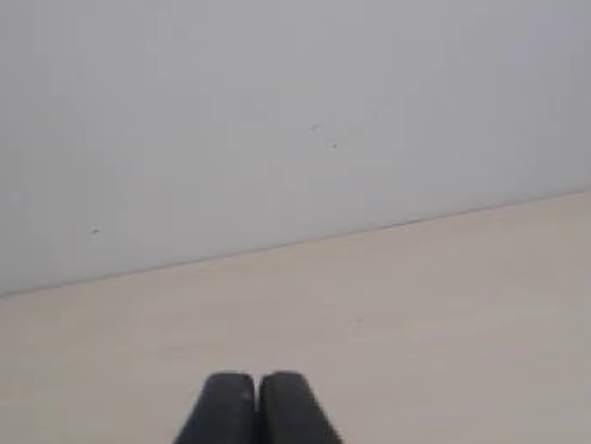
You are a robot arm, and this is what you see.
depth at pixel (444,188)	69 cm
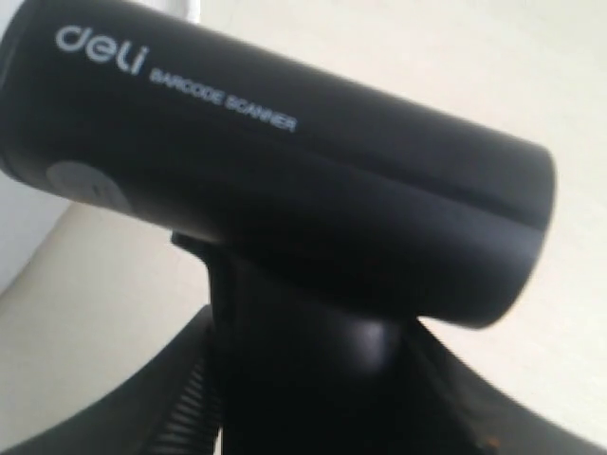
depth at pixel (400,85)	26 cm
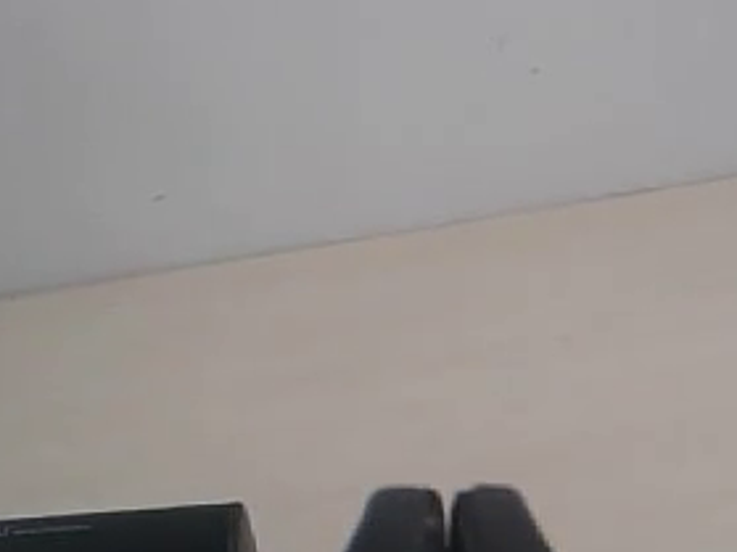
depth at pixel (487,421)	52 cm
